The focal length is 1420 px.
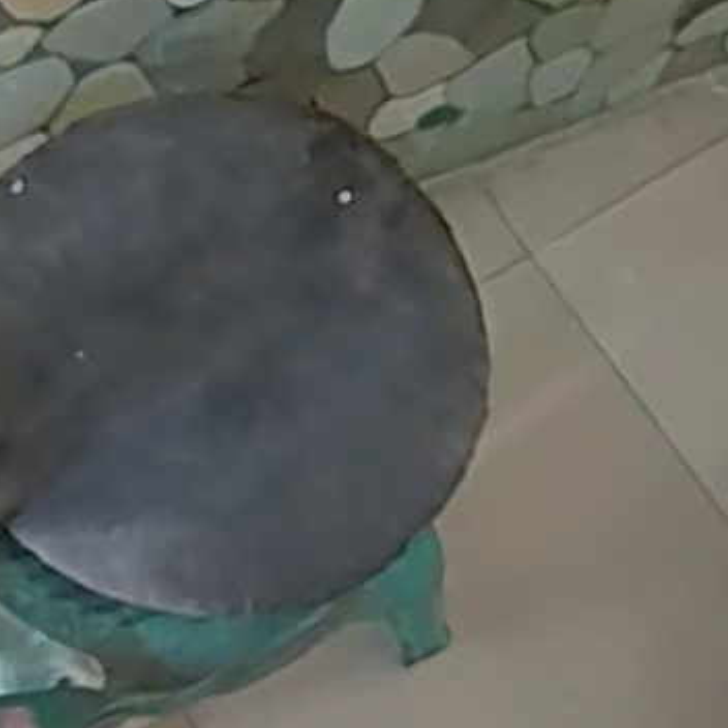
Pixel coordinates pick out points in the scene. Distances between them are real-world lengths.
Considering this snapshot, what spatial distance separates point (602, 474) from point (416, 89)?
468 millimetres

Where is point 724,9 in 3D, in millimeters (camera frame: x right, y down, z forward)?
(420, -414, 1647)

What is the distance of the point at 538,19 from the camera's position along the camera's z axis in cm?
143.9

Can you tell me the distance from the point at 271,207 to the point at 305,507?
21.8cm

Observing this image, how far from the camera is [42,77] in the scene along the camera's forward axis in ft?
3.694

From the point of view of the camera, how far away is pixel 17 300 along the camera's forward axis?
101.2 cm

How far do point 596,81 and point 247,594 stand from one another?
913mm

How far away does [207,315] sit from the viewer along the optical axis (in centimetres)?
99.4

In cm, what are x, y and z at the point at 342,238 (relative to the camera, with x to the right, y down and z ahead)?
(-1.6, -9.0, 102.1)

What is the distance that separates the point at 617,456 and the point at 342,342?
66.6 cm

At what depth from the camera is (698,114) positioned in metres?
1.779

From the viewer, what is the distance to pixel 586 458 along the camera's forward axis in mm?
1587

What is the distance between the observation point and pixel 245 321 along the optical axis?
3.267ft

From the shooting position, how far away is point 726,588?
1529 millimetres

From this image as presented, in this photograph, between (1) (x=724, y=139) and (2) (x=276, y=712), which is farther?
(1) (x=724, y=139)

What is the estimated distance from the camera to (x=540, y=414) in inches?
63.26

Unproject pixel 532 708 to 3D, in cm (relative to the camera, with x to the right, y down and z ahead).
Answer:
(17.4, 35.5, 151.7)

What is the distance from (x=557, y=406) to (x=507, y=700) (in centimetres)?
32.1

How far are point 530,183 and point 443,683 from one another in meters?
0.594
